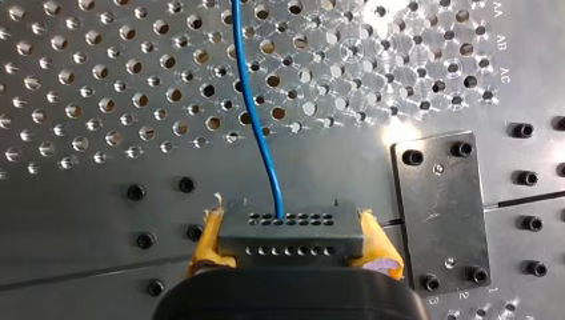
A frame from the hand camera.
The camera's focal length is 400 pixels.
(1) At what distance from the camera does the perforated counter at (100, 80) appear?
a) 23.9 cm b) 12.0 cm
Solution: a)
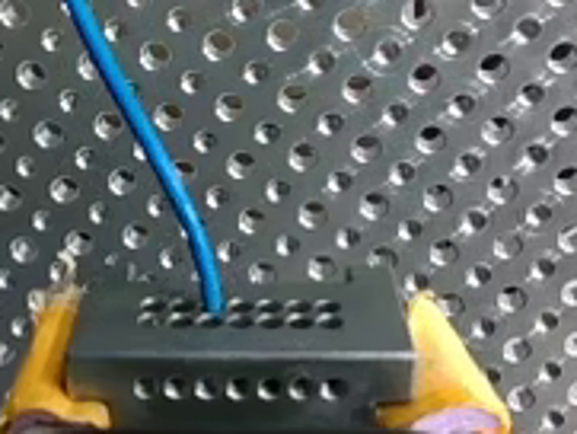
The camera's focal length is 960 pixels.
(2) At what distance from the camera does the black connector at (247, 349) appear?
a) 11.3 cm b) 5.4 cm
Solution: a)
